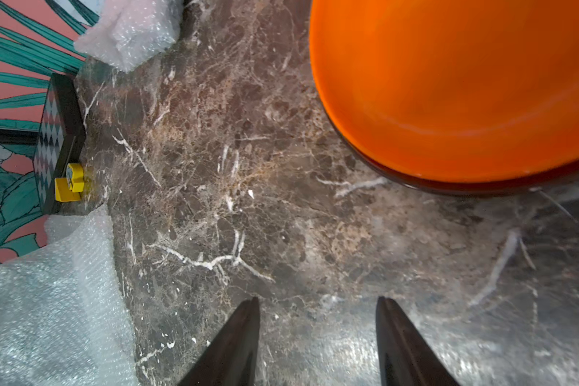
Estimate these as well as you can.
[request] hmm, the orange plate at [490, 60]... left of my hand or right?
a: left b: right
[reply] b
[request] Where does the bubble wrap at [136, 28] sit laterally compared with the fingertips?
a: left by 17.9 cm b: right by 17.9 cm
[reply] a
[request] Before grasping, in my camera's picture, do I need to go up or down to point straight at the orange plate at [490, 60]?
a: up b: down
[reply] a
